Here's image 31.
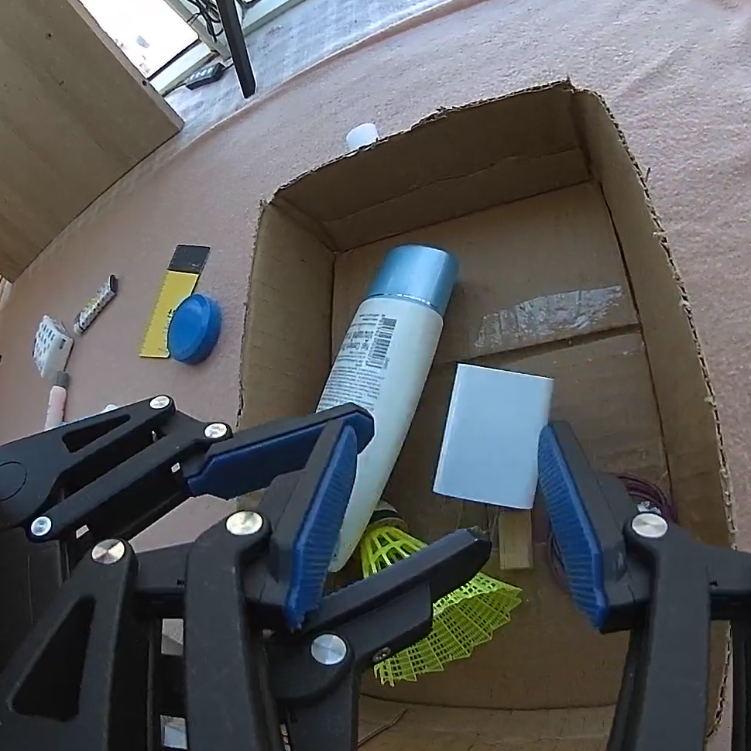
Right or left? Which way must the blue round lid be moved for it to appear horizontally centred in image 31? right
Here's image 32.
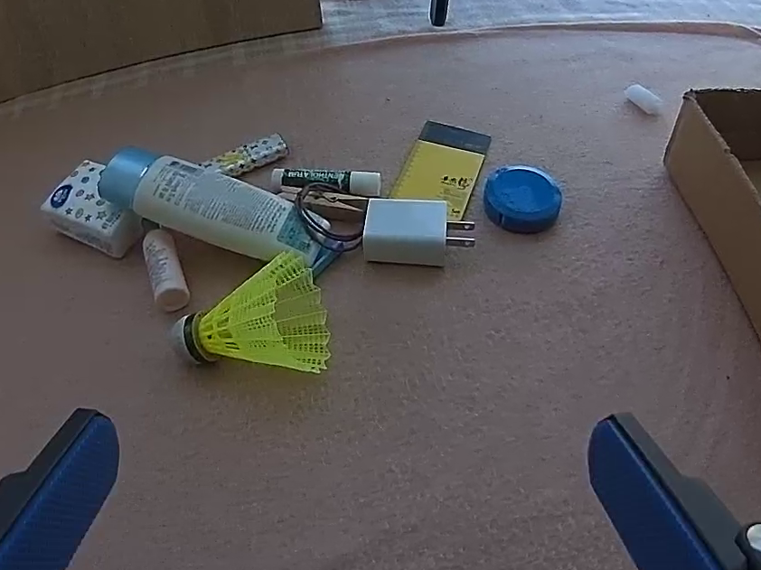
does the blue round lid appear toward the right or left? right
